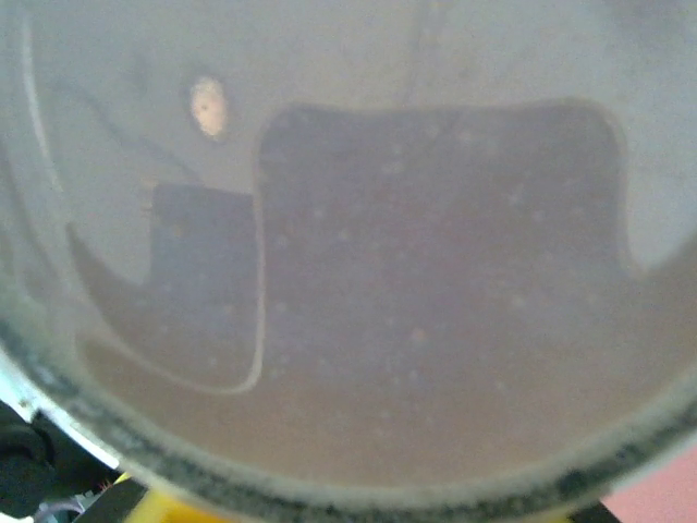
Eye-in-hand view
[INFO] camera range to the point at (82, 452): 380 mm
